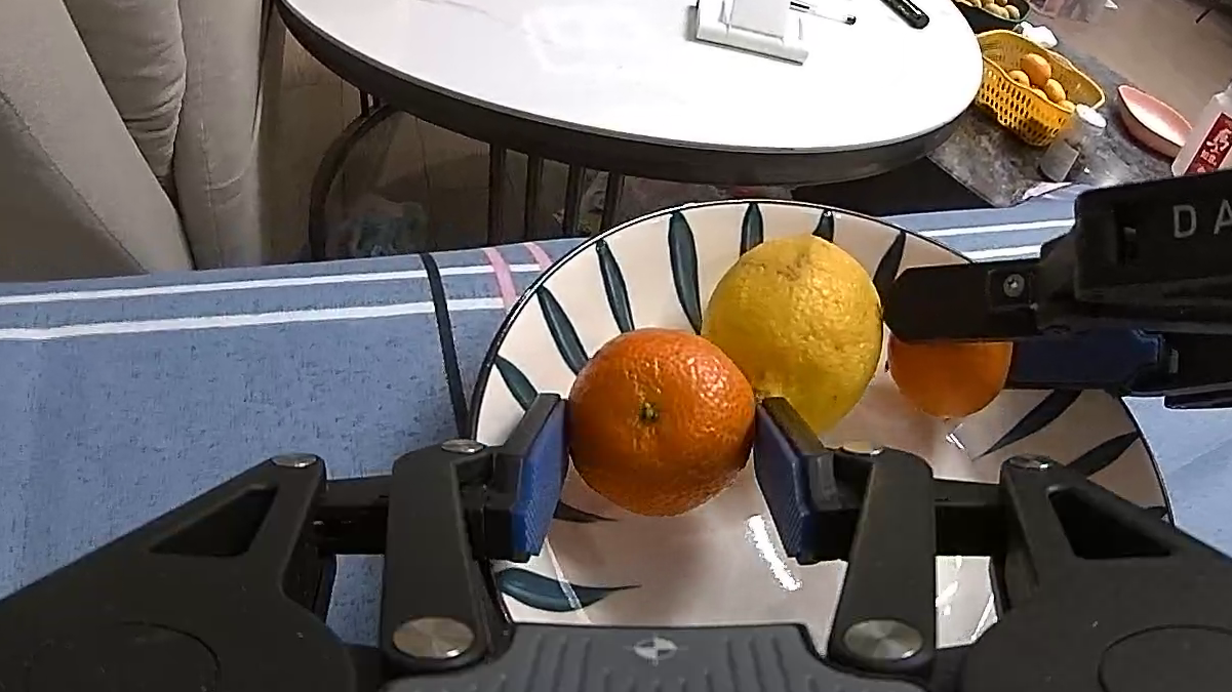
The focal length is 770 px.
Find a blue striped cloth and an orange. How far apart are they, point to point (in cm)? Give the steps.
Blue striped cloth: pixel (8, 425), depth ≈ 14.3 cm
Orange: pixel (658, 407), depth ≈ 13.4 cm
Gap in the image plane ≈ 17.0 cm
Depth gap = 14.3 − 13.4 = 0.9 cm
Straight-line distance = √(gap in the image plane² + depth gap²) = √(17.0² + 0.9²) = 17.0 cm
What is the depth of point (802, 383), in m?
0.17
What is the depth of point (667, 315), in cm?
21.2
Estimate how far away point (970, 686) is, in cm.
5.1
